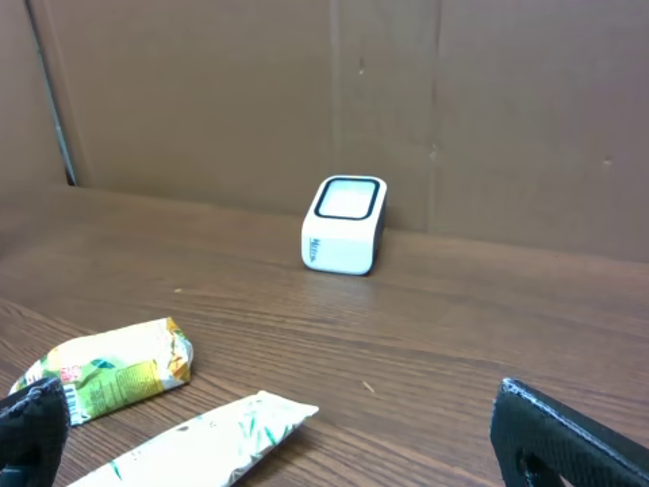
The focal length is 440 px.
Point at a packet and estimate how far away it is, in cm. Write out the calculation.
Location: (116, 365)
Edges: (87, 336), (116, 409)
Size in the image = √((116 - 87)² + (409 - 336)²) = 79 px
True size ≈ 6.6 cm
Depth = focal length × true size / size in the image = 440 × 6.6 / 79 = 36.8 cm
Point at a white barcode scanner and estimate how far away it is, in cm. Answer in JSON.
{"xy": [342, 227], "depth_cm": 52.0}
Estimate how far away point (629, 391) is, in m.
0.334
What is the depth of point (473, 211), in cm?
59.2
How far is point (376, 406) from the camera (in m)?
0.341
